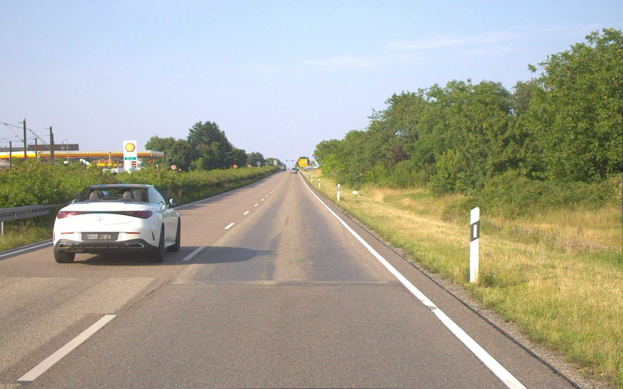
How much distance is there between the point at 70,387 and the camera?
813cm

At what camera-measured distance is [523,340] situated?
36.1ft

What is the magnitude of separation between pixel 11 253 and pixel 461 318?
1250 centimetres

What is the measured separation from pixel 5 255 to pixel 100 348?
12.2 metres

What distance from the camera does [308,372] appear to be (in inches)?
340

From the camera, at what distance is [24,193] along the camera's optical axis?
28.7m

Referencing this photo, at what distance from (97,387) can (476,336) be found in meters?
4.20

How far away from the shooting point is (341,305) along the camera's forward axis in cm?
1322

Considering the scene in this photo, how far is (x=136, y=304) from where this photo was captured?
13397mm

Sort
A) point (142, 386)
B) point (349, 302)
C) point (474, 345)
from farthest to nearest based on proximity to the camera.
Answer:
point (349, 302) → point (474, 345) → point (142, 386)

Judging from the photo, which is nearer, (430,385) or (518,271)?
(430,385)

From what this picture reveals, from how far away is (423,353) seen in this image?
974 cm

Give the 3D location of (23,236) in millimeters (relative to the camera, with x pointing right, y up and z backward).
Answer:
(-6792, -1080, -26399)

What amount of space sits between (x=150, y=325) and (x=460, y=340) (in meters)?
3.18

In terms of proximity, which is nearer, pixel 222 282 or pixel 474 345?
pixel 474 345

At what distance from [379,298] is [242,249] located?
9843 millimetres

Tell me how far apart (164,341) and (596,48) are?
200ft

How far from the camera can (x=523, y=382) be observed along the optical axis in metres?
8.40

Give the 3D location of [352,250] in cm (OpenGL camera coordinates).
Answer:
(89, -123, -2303)

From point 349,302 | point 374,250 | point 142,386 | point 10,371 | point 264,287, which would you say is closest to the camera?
point 142,386

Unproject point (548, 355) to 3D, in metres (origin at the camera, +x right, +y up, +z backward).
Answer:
(2.15, -1.47, -9.98)

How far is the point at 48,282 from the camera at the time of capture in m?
16.2

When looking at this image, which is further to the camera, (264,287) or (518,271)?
(518,271)
